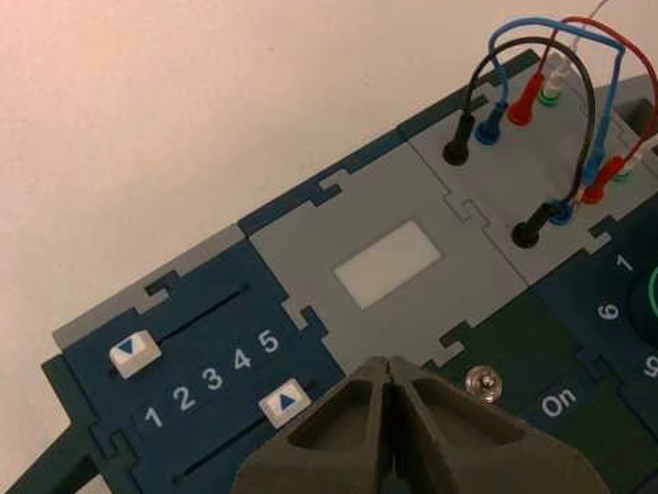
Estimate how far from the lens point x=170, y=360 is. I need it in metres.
About 0.269 m from the camera.
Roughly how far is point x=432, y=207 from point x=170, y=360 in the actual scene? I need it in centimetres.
Roughly 14.8 cm in a straight line.
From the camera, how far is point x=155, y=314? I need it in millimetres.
That's 277 mm.
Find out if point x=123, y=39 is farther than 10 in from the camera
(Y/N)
Y
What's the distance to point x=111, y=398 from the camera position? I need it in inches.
Approximately 10.3 in.
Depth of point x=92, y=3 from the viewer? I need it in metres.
That's 0.455 m.
